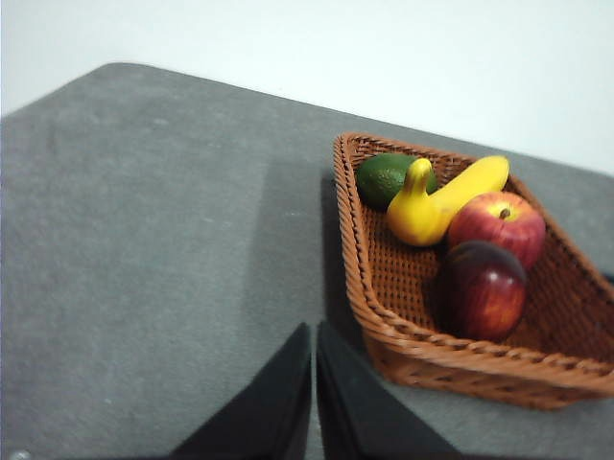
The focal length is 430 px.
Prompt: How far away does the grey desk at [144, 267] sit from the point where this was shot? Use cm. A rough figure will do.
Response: 30

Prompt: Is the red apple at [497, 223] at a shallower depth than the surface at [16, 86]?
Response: yes

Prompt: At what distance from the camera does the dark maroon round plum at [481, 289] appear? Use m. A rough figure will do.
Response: 0.27

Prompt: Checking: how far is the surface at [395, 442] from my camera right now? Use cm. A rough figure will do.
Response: 7

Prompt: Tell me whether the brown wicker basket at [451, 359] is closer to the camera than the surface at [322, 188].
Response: yes

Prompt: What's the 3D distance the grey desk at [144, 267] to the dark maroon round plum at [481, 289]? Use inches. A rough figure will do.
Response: 9

